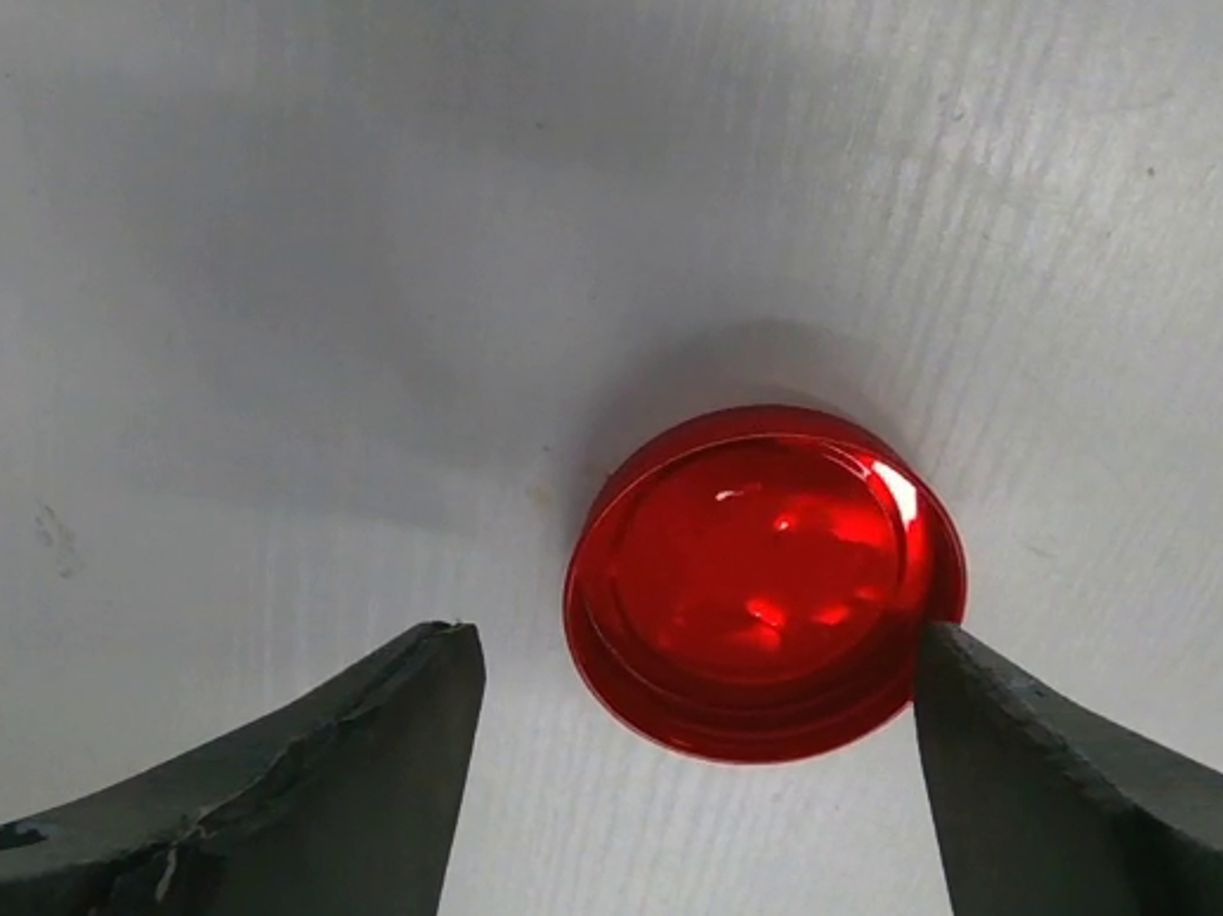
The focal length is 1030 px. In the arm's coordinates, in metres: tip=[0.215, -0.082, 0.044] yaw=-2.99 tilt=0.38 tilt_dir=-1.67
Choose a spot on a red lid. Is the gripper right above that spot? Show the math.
Red lid: pixel (766, 567)
Where the gripper would land: (679, 565)
Error right in the image ≈ 0.015 m
Error up in the image ≈ -0.001 m
Image right, in the arm's axes = (cos(yaw), sin(yaw)) = (cos(-2.99), sin(-2.99)) = (-0.989, -0.151)
Image up, in the arm's axes = (-sin(yaw), cos(yaw)) = (0.151, -0.989)
Move = error right * image right + error up * image up = 0.015 * (-0.989, -0.151) + (-0.001) * (0.151, -0.989) = (-0.015, -0.001) m
New position = tip + move = (0.215, -0.082) + (-0.015, -0.001) = (0.200, -0.083) m
Length of the move = sqrt((-0.015)^2 + (-0.001)^2) = 0.015 m
Lined up (within 0.02 m)? 0.015 < 0.02, so yes
